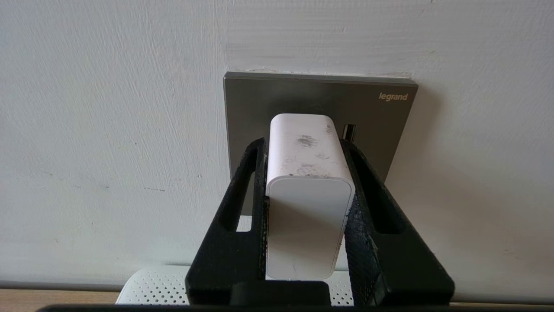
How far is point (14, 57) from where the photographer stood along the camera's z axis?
12.4 cm

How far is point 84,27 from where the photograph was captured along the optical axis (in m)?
0.12

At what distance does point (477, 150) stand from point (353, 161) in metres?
0.08

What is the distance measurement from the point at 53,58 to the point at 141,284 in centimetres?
15.8

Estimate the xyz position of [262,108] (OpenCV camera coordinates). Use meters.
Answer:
(-0.007, -0.023, 0.125)

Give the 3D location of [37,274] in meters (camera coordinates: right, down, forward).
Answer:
(-0.198, 0.094, 0.229)

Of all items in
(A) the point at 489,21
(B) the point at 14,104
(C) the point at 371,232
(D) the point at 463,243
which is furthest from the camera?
(D) the point at 463,243

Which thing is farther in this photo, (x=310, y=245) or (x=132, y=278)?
(x=132, y=278)

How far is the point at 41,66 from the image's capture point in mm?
126

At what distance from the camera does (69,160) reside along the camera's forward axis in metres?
0.16

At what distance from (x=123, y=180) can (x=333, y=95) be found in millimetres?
131

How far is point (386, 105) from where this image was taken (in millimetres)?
124

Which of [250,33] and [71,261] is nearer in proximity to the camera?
[250,33]

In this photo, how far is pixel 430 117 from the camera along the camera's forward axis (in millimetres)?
136

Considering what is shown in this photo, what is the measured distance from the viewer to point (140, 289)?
0.20 metres

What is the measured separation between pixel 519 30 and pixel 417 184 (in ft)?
0.28

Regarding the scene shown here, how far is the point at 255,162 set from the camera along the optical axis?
0.11 m

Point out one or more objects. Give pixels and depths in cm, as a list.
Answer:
- small cube-shaped adapter [308,194]: 9.4 cm
- dark-grey square wall socket [320,98]: 12.2 cm
